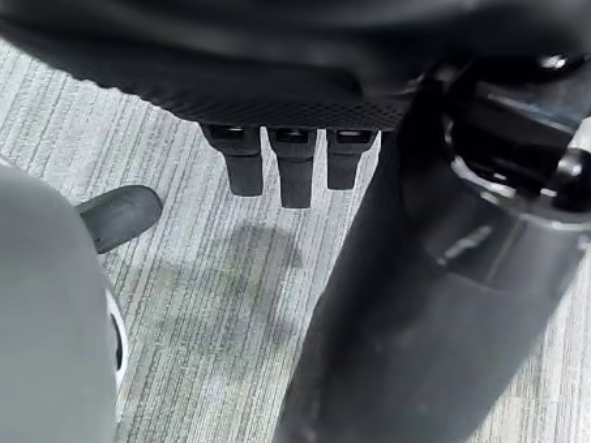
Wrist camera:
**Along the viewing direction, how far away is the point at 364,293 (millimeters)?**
65 mm

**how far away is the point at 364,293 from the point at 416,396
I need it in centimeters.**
1.8 cm

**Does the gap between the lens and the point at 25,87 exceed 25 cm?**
yes

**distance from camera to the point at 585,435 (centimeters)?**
69.6 cm

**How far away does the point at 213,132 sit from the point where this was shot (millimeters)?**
126 mm

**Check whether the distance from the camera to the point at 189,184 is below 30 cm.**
no

